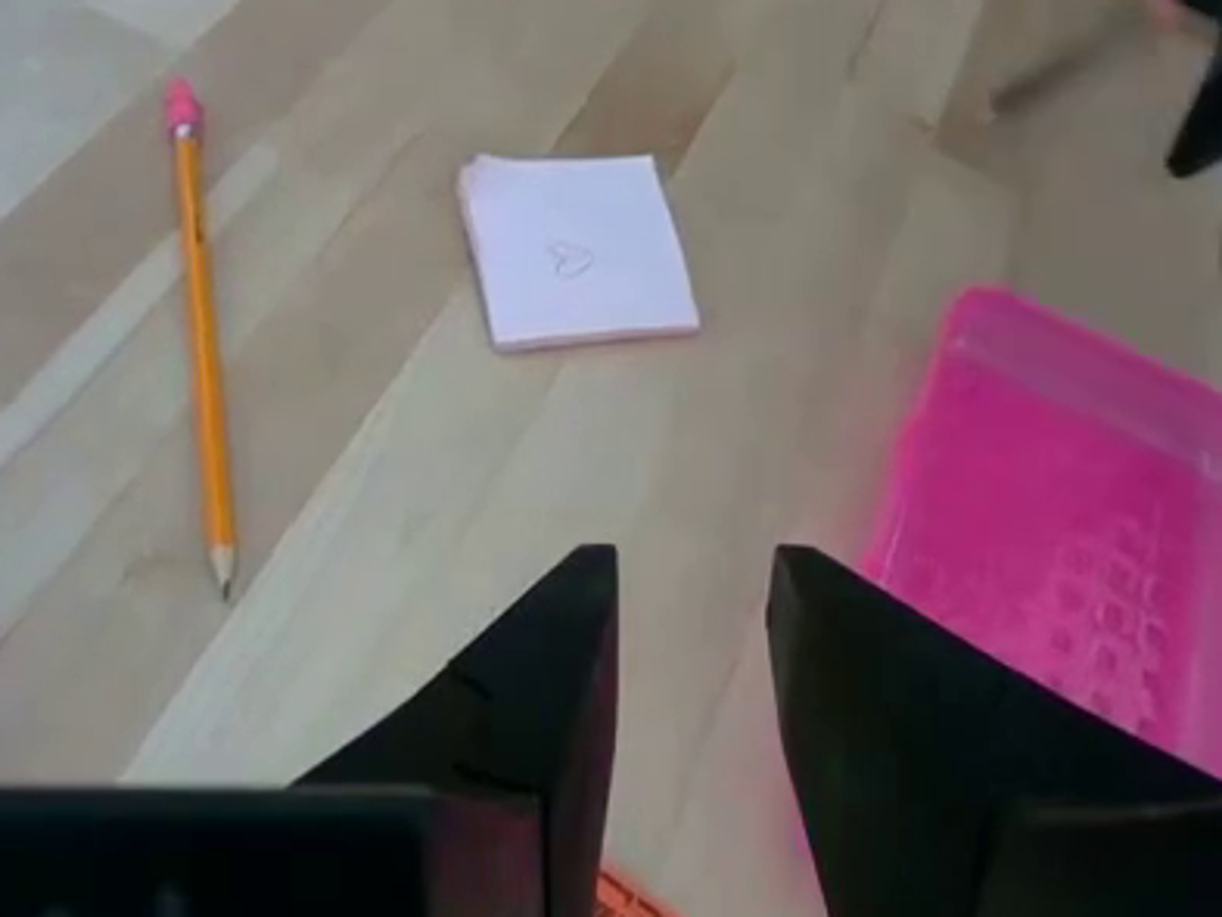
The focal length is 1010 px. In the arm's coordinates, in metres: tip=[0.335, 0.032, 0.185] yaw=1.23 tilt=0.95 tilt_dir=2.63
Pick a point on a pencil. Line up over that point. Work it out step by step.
Pencil: pixel (203, 334)
Going straight down, the gripper lands at: (474, 882)
Gap right in the picture ≈ -0.100 m
Gap up in the picture ≈ 0.159 m
Picture right, in the arm's axes = (cos(yaw), sin(yaw)) = (cos(1.23), sin(1.23)) = (0.334, 0.942)
Picture up, in the arm's axes = (-sin(yaw), cos(yaw)) = (-0.942, 0.334)
Move = gap right × picture right + gap up × picture up = -0.100 × (0.334, 0.942) + 0.159 × (-0.942, 0.334) = (-0.183, -0.041) m
New position = tip + move = (0.335, 0.032) + (-0.183, -0.041) = (0.152, -0.009) m
Length of the move = √((-0.183)² + (-0.041)²) = 0.188 m
Lined up to begin with (within 0.02 m)? 0.188 ≥ 0.02, so no
